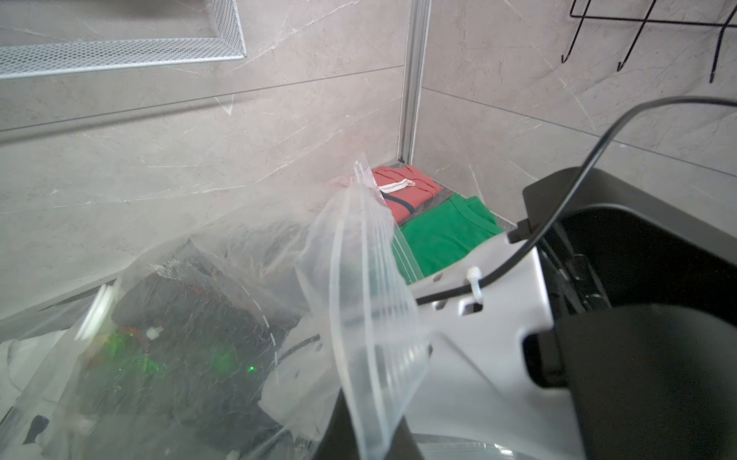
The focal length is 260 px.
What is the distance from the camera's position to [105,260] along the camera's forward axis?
0.434 meters

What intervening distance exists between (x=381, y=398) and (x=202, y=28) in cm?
50.7

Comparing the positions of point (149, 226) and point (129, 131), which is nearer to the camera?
point (129, 131)

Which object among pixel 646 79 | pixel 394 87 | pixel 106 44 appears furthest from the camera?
pixel 394 87

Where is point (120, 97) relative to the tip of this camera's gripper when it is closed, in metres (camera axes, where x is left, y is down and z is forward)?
(0.349, -0.214, 0.267)

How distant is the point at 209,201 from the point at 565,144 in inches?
27.65

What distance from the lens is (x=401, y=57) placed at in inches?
26.01

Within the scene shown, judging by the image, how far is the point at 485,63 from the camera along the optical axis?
0.548 metres

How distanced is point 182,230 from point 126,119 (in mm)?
197

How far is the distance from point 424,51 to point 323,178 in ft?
1.265

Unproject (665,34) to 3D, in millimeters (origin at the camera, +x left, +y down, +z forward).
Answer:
(-422, -248, 364)

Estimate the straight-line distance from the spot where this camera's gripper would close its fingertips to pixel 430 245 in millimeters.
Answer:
418

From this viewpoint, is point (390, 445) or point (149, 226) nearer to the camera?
point (390, 445)

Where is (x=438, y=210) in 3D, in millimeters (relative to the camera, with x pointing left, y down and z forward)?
(-156, -23, 569)

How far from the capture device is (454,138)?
66.6 centimetres

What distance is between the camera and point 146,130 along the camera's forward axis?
39.7cm

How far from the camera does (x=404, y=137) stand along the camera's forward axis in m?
0.765

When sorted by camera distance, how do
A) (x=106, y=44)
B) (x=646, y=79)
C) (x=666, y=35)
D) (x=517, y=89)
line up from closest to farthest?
(x=106, y=44)
(x=666, y=35)
(x=646, y=79)
(x=517, y=89)

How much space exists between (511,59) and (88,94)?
2.277ft

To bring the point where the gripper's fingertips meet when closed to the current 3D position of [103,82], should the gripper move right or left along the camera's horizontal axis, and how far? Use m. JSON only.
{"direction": "left", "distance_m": 0.356}

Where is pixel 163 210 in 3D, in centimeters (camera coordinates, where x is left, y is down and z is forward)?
(36.5, -1.8, 46.0)

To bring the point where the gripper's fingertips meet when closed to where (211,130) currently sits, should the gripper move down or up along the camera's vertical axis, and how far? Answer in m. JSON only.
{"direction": "up", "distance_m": 0.201}

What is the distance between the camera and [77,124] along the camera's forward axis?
13.64 inches

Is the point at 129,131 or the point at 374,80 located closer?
the point at 129,131

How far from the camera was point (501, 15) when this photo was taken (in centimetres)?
49.7

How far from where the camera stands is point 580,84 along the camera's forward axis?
1.479ft
